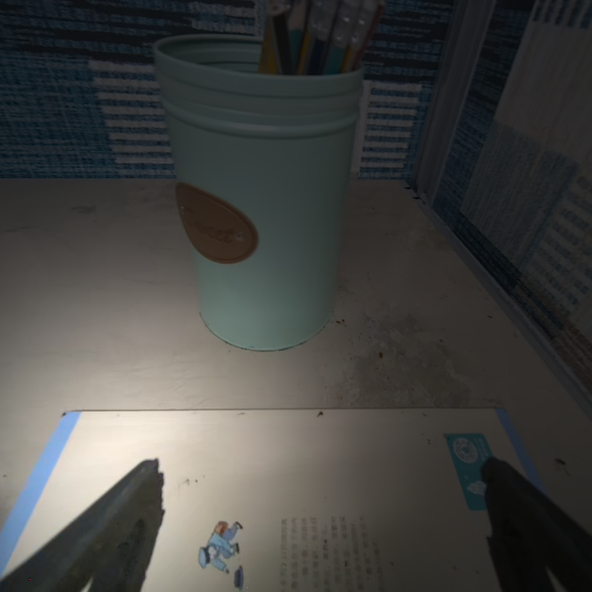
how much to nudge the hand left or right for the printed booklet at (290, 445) 1.9 centimetres to the left
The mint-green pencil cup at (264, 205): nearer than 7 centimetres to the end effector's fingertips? no
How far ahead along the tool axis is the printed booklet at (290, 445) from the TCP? 6.7 centimetres
